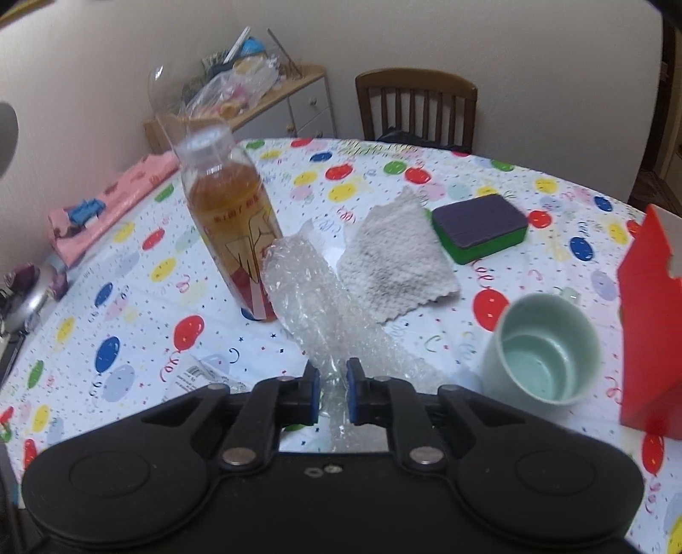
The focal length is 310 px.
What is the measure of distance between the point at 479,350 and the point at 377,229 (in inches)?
6.19

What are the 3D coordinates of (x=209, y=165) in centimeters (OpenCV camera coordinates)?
(-9.0, -9.0, 20.4)

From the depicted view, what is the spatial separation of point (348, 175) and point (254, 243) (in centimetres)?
27.6

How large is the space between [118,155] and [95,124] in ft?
0.424

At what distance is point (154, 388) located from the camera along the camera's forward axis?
28.0cm

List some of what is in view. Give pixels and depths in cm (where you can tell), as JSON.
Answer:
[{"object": "tea bottle", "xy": [230, 225], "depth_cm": 23.0}, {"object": "pale green cup", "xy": [541, 345], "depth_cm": 22.2}, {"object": "pink cloth", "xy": [110, 202], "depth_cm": 60.0}, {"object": "grey cloth", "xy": [396, 260], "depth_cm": 29.7}, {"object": "purple-green sponge", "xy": [477, 225], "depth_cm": 32.0}, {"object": "red box", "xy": [648, 328]}]

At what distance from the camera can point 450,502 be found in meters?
0.043

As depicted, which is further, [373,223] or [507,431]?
[373,223]

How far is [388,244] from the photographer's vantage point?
1.007ft

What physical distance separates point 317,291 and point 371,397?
0.071 metres

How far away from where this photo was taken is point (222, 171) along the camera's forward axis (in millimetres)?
209

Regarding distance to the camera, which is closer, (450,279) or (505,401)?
(505,401)

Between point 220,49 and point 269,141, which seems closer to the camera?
point 269,141

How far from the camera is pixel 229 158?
208mm

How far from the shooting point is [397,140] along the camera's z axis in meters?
1.029

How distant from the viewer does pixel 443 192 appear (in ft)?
1.353

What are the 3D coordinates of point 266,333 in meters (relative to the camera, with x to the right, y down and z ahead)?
(-0.066, 0.041, 0.306)

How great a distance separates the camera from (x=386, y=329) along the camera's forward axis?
0.944ft
